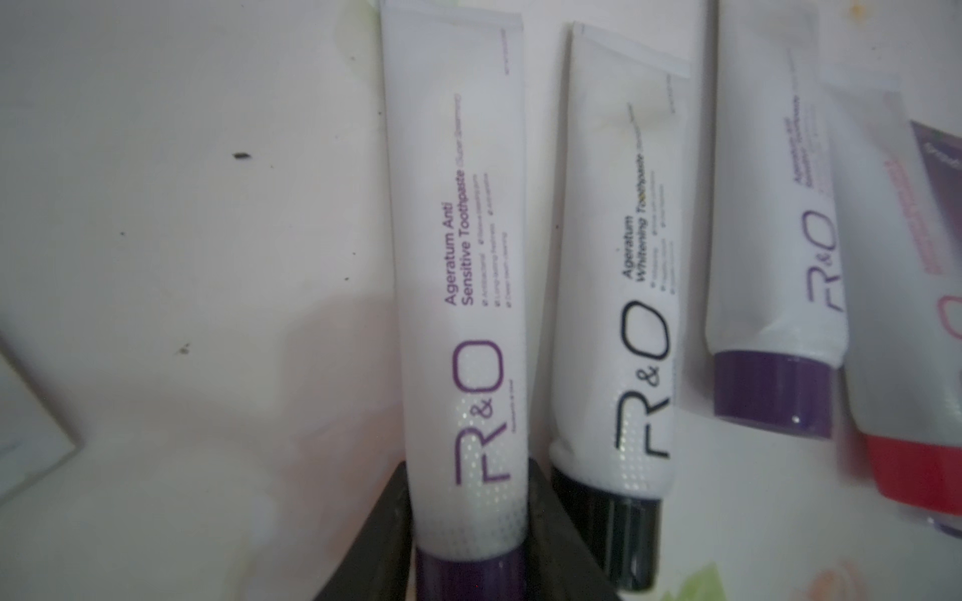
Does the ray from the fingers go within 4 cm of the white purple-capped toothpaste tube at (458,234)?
No.
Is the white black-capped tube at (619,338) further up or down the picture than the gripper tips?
Up.
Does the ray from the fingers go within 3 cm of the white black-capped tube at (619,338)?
No.
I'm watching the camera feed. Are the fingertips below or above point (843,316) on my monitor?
Below.
